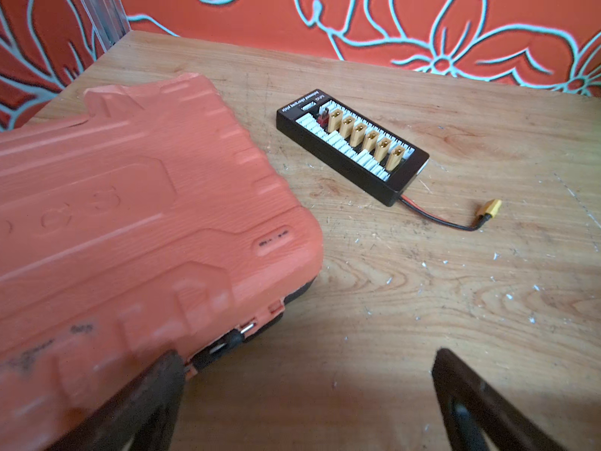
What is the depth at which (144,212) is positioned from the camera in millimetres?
132

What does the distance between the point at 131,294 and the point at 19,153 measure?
116 millimetres

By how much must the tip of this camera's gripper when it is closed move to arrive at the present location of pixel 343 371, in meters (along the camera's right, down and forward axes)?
(0.022, 0.031, 0.052)

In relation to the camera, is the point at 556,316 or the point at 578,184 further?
the point at 578,184

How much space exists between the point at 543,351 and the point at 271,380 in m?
0.175

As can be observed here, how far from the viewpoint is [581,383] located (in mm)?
152

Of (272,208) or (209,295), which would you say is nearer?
(209,295)

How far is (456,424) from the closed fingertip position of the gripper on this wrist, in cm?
5.1

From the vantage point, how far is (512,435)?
58 mm

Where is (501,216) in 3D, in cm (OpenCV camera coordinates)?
(18.2, -0.8, 22.3)

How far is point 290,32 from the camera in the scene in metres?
0.350

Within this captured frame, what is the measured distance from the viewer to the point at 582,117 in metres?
0.335

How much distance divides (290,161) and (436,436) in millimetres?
209

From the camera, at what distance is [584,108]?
1.149 ft

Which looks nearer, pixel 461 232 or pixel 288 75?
pixel 461 232

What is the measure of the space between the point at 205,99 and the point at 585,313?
0.314 m

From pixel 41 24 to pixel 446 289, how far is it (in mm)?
492

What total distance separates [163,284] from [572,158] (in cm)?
42.0

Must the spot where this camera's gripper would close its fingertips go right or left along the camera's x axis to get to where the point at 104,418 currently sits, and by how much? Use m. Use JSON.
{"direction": "left", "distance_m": 0.053}

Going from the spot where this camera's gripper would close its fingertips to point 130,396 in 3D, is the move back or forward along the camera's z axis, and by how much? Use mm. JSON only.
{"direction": "back", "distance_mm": 22}

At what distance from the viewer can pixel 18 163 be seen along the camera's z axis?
5.61 inches

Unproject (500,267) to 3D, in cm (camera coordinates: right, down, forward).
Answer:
(15.7, 3.0, 19.4)

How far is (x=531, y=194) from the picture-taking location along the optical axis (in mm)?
241

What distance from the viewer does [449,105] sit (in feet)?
1.062

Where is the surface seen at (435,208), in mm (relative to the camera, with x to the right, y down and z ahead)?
(121, -15, 222)

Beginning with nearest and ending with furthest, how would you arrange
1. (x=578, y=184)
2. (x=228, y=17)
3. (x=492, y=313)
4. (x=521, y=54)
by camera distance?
(x=492, y=313) → (x=578, y=184) → (x=228, y=17) → (x=521, y=54)

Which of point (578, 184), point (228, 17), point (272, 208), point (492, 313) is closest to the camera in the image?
point (272, 208)
